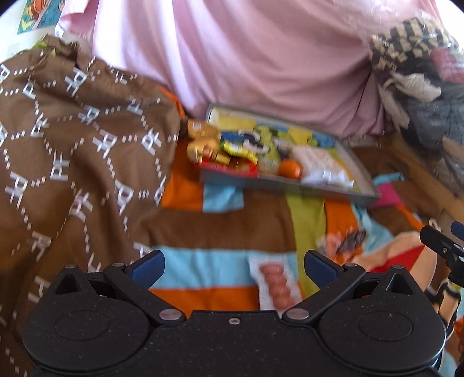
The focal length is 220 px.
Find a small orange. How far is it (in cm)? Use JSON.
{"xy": [289, 169], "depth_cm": 31.8}
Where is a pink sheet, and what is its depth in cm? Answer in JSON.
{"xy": [290, 59], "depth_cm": 44.5}
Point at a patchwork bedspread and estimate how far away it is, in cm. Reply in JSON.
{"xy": [100, 185], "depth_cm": 19.3}
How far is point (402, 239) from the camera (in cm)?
30.3
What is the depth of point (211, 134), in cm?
34.7
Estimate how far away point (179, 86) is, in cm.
40.8
